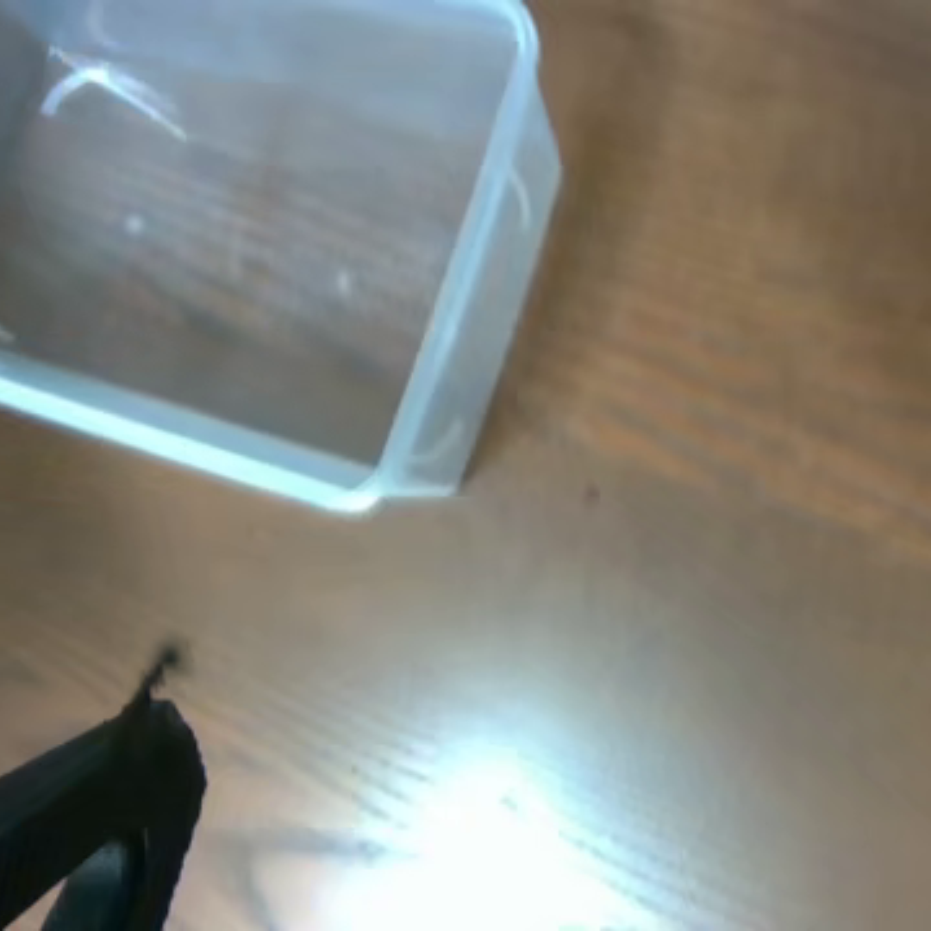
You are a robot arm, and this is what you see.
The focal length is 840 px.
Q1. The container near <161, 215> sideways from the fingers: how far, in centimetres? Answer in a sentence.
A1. In the left-right direction, the container near <161, 215> is displaced from the claw by 21.7 centimetres left.

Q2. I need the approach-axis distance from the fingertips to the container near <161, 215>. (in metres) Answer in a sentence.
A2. In the pointing direction, the distance still to close between the jaws and the container near <161, 215> is 0.355 metres.

